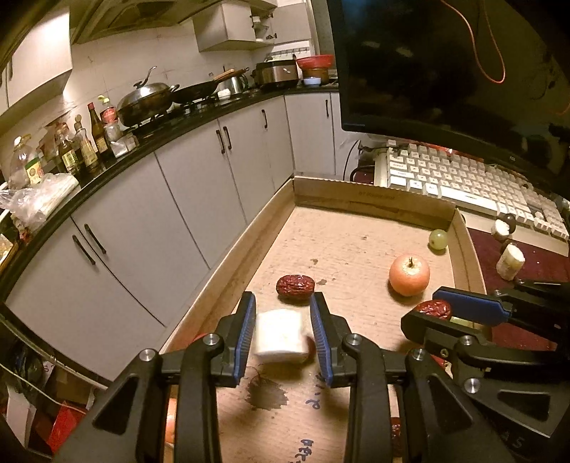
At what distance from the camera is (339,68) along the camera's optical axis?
268 millimetres

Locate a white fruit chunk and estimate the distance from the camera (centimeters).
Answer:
(281, 337), 10.2 centimeters

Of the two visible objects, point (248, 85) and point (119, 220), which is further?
point (248, 85)

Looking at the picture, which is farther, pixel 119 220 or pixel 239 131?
pixel 239 131

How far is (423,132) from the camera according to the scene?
0.957 ft

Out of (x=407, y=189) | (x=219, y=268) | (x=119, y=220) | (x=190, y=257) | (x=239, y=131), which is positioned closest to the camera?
(x=219, y=268)

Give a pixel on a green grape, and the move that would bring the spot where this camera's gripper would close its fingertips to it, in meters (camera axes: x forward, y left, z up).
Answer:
(437, 239), offset (0.053, -0.157, 0.036)

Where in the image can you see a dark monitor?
(445,64)

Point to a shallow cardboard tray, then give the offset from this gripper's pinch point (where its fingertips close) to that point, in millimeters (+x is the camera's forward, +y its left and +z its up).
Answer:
[374,201], offset (100, -104, 80)

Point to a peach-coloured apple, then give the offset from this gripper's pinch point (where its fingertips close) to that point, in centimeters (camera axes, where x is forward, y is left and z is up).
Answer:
[409, 274], offset (1.4, -9.6, 1.0)

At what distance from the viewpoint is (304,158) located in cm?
165.1

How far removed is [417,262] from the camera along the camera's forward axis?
148mm

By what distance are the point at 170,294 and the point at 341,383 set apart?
957mm

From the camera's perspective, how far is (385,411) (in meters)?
0.042

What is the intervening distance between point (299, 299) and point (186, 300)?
3.102ft

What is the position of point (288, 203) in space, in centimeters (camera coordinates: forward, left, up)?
(25.2, -0.6, 4.4)

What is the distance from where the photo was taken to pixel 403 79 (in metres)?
0.240

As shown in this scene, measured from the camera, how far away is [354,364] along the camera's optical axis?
2.66 inches

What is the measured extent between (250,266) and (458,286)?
197mm

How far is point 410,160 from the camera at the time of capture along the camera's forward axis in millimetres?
275

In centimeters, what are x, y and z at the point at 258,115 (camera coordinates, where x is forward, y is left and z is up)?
(116.2, 14.4, 75.6)

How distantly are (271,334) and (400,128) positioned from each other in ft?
1.246

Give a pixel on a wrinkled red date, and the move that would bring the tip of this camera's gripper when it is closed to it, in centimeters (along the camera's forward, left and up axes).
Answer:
[295,285], offset (3.5, -1.0, 0.1)
